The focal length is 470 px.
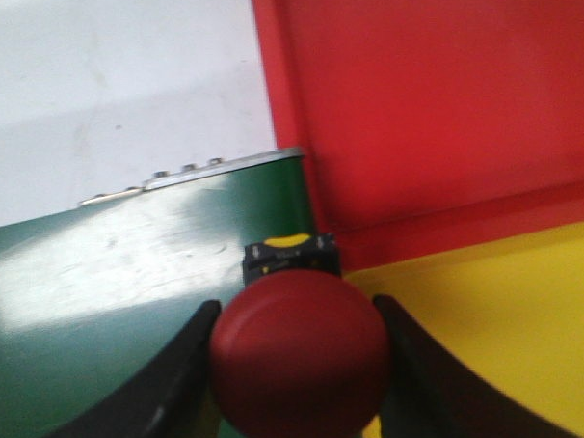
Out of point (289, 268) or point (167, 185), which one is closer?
point (289, 268)

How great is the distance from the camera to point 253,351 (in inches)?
3.54

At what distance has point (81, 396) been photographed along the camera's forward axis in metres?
0.227

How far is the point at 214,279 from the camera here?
0.762 ft

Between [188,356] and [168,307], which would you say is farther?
[168,307]

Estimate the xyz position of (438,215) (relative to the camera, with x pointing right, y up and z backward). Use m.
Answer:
(0.092, 0.002, -0.297)

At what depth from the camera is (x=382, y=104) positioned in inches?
12.04

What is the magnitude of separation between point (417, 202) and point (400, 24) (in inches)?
4.64

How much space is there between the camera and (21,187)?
29.9cm

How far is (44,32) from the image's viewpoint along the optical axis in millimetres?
308

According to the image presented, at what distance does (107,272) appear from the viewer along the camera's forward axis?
0.230 m

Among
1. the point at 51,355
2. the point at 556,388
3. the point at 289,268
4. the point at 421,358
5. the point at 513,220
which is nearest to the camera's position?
the point at 421,358

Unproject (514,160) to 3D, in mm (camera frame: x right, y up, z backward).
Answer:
(143, 38, -306)

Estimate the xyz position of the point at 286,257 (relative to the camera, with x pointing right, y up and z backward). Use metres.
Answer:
(-0.001, -0.009, -0.111)

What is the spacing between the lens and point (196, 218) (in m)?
0.233

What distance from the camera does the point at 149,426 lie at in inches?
2.61

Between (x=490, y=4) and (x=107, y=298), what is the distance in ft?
0.975

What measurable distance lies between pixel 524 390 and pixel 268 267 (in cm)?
26.0

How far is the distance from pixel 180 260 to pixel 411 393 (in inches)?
6.59

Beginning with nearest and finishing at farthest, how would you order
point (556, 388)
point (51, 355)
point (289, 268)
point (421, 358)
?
1. point (421, 358)
2. point (289, 268)
3. point (51, 355)
4. point (556, 388)

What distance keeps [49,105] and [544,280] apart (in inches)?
13.13

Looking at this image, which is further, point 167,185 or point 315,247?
point 167,185

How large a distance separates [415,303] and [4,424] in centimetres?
22.9
